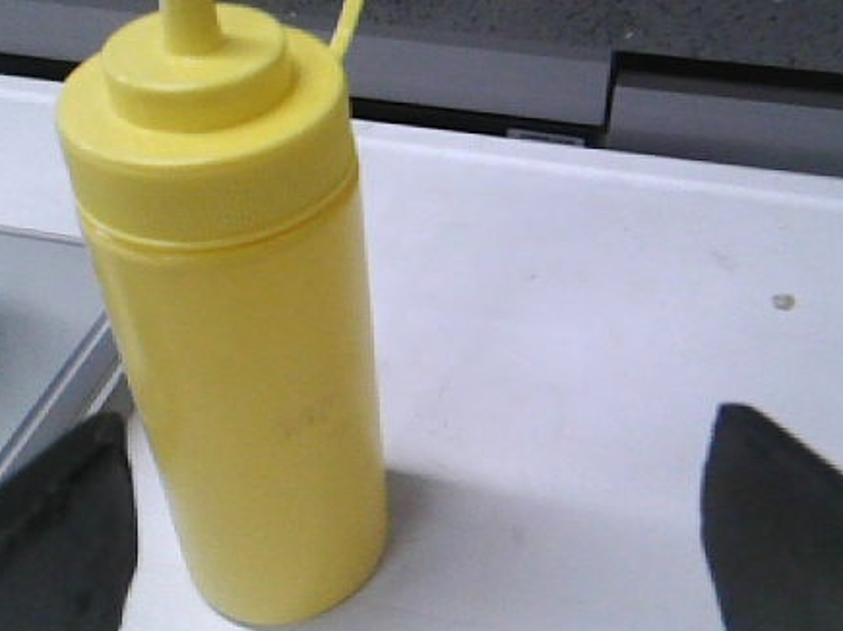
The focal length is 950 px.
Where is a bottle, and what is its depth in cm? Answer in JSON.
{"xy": [204, 126], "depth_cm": 18.6}
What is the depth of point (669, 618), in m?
0.28
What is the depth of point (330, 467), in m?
0.25
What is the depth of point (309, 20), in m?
0.47
